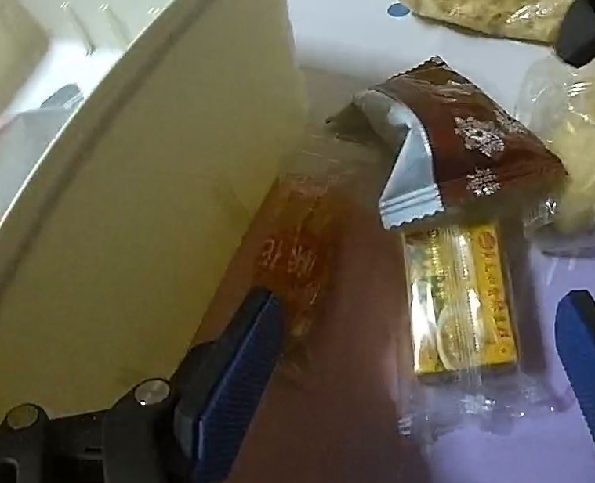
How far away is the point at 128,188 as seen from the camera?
0.100m

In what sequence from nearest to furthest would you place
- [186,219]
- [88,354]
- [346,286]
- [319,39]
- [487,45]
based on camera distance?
[88,354] → [186,219] → [346,286] → [487,45] → [319,39]

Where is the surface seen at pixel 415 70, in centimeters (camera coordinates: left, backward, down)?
(-4.1, -16.2, -6.1)

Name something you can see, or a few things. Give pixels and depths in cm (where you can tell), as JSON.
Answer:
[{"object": "yellow packet", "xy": [468, 303], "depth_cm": 11.7}, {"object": "white bin", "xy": [166, 115], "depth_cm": 10.3}, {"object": "brown snowflake packet", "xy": [464, 146], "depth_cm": 11.9}, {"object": "orange clear packet", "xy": [299, 248]}]

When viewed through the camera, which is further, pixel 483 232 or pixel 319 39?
pixel 319 39

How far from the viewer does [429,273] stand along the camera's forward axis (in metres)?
0.123

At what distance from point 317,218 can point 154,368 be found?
68mm

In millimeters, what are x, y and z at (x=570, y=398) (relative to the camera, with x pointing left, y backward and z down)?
(-72, -114, 47)

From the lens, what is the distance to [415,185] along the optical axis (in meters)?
0.120

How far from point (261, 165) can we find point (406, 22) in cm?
9.9

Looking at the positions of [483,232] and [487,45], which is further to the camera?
[487,45]

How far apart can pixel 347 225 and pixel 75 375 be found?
0.093m

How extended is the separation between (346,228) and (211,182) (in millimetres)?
47

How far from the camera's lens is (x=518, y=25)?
0.164m

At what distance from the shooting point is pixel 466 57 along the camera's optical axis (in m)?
0.174

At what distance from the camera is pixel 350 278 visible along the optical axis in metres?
0.146

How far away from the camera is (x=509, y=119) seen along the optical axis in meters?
0.128

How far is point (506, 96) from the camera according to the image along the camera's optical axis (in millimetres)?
161
